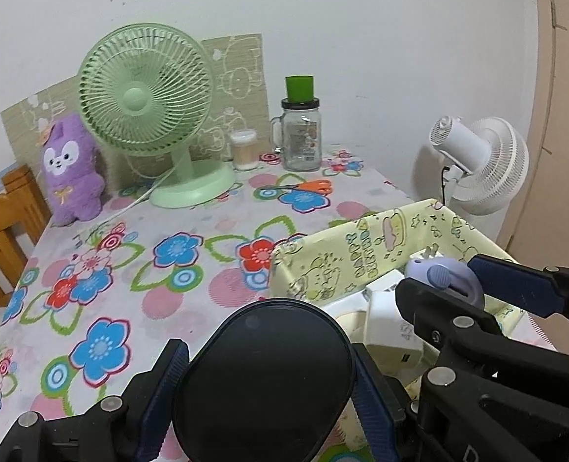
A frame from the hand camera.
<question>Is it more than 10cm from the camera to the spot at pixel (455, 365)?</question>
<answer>No.</answer>
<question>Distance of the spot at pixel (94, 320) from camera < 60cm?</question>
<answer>Yes.</answer>
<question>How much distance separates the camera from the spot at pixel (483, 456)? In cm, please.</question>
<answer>3.4cm.</answer>
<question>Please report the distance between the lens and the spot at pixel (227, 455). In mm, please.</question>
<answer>73mm.</answer>
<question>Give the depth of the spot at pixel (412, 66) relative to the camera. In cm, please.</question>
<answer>66.8cm.</answer>
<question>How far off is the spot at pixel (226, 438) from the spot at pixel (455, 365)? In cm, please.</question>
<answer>7.2cm.</answer>
